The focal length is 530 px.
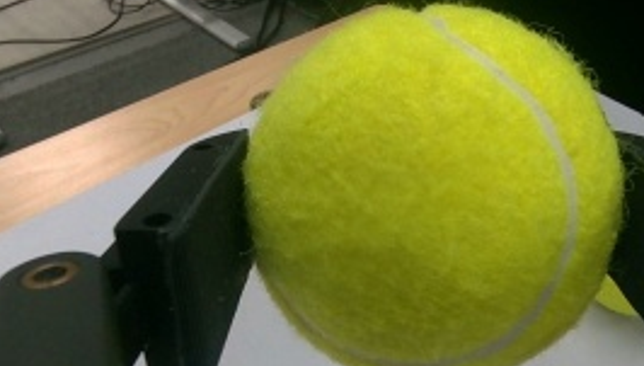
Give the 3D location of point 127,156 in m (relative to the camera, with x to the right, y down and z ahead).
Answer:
(-0.159, -0.021, 0.464)

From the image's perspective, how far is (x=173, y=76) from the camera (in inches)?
68.01

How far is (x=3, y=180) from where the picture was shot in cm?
44.0

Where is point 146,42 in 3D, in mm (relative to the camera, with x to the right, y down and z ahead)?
(-576, -467, 1878)

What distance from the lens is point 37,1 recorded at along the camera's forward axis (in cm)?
204.5

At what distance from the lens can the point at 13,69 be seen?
172.6cm

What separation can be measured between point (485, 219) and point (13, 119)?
5.633ft

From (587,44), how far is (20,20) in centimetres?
179.9

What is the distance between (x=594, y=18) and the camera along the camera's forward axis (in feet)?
3.587

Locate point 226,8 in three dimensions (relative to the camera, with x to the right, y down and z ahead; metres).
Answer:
(-0.345, -0.646, 2.059)

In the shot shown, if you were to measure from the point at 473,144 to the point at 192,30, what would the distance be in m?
2.022

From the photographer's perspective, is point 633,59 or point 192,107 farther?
point 633,59

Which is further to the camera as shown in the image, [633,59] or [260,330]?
[633,59]

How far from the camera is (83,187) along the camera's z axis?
435mm

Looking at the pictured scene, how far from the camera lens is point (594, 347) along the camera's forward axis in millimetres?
310

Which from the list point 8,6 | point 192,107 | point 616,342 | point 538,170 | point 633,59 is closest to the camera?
point 538,170

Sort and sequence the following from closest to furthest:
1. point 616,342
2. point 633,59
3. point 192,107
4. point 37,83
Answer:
point 616,342 < point 192,107 < point 633,59 < point 37,83

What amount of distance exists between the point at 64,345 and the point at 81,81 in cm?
180.0

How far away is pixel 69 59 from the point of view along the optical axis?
5.846 feet

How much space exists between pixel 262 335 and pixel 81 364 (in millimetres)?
268

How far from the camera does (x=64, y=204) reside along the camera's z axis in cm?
39.2

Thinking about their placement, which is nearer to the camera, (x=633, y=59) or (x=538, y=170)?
(x=538, y=170)

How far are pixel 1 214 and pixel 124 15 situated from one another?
176.5 cm
